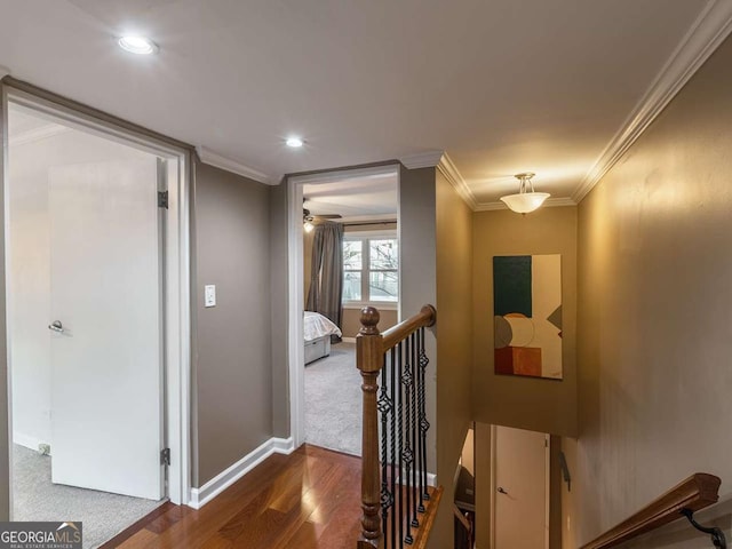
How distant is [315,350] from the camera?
5.25m

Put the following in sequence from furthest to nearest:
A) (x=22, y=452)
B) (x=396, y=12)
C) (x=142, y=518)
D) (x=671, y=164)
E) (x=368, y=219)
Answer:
(x=368, y=219), (x=22, y=452), (x=142, y=518), (x=671, y=164), (x=396, y=12)

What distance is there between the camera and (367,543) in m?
1.28

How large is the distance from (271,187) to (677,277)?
2477 mm

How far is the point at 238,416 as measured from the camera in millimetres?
2373

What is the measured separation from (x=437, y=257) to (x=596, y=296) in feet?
4.48

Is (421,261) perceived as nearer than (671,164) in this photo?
No

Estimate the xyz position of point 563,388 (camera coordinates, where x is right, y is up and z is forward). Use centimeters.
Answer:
(207, -120, 361)

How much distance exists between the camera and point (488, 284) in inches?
151

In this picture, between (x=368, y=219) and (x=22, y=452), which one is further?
(x=368, y=219)

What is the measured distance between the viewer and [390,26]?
1031mm

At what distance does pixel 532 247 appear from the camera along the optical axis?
369 cm

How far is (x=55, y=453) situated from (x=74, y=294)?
3.37 feet

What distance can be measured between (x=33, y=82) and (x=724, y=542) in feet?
8.84

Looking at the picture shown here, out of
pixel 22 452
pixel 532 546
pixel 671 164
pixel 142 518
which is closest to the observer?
pixel 671 164

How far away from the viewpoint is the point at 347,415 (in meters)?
3.28

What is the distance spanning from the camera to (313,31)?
1.05m

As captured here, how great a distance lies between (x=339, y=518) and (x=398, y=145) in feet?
7.20

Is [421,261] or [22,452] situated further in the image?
[22,452]

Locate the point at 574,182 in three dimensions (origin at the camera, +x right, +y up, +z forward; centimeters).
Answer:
(176, 78, 290)

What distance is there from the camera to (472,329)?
3.87m

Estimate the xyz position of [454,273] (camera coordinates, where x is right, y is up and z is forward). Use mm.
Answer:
(732, 5, 2838)

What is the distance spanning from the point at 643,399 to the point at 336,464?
194 cm
